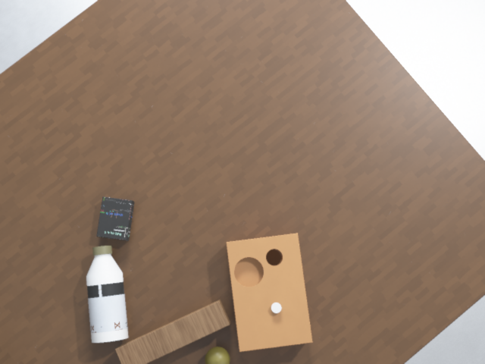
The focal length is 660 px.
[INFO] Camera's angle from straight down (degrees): 7
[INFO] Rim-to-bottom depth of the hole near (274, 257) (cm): 4.7
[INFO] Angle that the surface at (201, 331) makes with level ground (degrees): 0
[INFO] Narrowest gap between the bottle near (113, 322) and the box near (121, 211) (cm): 1.2
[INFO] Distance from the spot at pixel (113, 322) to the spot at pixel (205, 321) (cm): 14.3
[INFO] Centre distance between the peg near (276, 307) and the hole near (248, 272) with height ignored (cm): 6.9
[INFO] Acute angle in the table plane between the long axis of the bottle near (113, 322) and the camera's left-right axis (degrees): 83
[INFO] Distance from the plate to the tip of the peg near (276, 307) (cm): 0.8
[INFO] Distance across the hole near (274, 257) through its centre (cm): 2.6
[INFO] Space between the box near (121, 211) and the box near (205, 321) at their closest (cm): 14.9
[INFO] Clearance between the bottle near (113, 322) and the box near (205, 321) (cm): 0.7
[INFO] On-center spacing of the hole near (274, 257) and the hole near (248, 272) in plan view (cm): 4.6
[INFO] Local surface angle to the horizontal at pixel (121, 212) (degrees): 0
